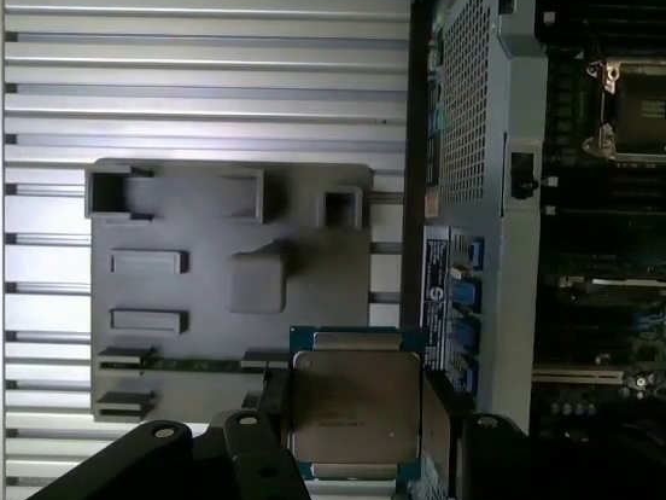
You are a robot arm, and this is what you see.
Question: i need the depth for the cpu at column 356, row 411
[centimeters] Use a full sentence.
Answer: From where the picture was taken, the cpu at column 356, row 411 is about 15.9 cm away.

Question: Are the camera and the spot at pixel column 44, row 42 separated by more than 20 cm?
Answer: yes

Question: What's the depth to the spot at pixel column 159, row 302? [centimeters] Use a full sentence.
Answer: The estimated depth of the spot at pixel column 159, row 302 from the camera is 37.0 cm.

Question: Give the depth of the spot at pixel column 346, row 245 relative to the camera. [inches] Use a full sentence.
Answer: In camera coordinates, the spot at pixel column 346, row 245 has a depth of 14.7 in.

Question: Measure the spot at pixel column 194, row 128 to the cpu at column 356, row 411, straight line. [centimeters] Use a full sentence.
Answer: The straight-line distance between the spot at pixel column 194, row 128 and the cpu at column 356, row 411 is 28.2 cm.

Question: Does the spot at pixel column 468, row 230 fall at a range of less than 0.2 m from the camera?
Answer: no

